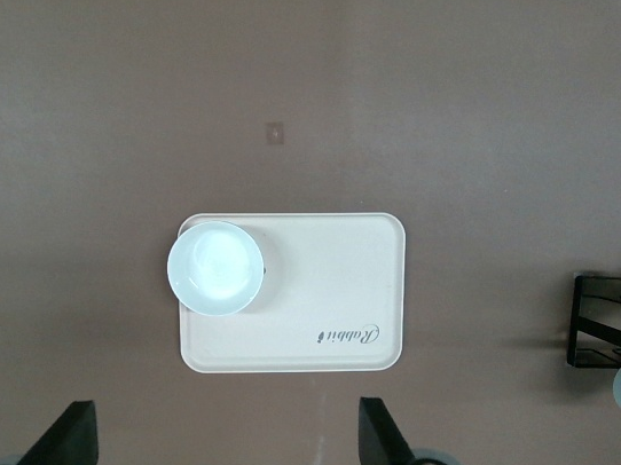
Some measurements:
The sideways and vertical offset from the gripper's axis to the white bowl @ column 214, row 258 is 0.047 m left and 0.001 m up.
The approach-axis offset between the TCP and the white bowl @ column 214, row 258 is 0.423 m.
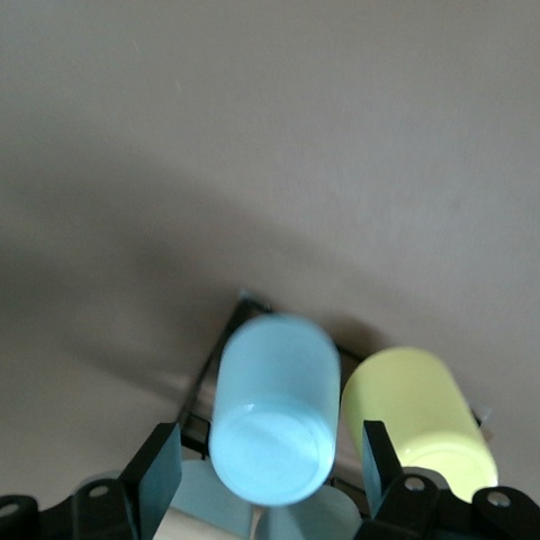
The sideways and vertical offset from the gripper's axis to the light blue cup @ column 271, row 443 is 0.002 m left and 0.017 m down.
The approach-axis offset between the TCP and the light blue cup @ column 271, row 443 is 0.031 m.
